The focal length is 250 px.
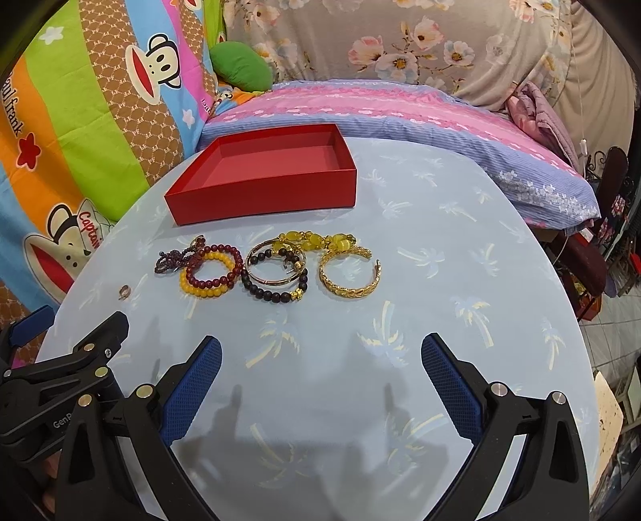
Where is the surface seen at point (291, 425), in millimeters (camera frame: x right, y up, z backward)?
(-20, -103, -140)

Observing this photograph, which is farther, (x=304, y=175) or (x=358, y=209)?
(x=358, y=209)

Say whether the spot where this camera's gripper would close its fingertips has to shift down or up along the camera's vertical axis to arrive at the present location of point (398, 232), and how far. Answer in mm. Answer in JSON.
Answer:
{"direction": "up", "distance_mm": 77}

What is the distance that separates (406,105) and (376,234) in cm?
69.6

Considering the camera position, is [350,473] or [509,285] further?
[509,285]

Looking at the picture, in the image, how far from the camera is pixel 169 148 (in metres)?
0.43

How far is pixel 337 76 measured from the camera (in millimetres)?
998

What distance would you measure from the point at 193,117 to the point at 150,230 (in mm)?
407

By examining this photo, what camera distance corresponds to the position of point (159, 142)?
15.72 inches

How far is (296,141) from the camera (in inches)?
17.35

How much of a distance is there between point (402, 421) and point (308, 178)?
24.7 cm

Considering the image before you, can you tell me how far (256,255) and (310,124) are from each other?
314 mm

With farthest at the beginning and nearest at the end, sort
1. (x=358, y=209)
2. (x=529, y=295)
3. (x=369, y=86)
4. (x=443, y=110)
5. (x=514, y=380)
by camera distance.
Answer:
(x=369, y=86), (x=443, y=110), (x=358, y=209), (x=529, y=295), (x=514, y=380)

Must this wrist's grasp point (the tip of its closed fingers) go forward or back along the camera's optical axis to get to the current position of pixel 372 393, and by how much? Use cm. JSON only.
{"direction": "forward", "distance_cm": 2.4}

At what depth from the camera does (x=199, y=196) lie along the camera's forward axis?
0.26 metres

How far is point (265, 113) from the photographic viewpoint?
57.1 cm

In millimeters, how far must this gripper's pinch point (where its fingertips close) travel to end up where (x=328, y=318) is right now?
68

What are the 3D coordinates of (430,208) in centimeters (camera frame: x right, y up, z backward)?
(14.1, 7.9, -29.5)

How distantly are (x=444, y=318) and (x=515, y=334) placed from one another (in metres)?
0.08

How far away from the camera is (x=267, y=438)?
0.13 metres

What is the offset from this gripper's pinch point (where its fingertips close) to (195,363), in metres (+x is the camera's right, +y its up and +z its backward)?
(-0.052, -0.001, 0.044)

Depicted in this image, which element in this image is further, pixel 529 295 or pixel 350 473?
pixel 529 295

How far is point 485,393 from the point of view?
0.06 meters

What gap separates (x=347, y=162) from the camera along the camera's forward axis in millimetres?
308

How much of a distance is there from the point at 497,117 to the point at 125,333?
1446 mm

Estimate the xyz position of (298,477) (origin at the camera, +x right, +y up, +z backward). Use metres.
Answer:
(-0.014, -0.130, -0.115)

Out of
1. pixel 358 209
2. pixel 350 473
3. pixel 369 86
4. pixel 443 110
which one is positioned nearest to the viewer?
pixel 350 473
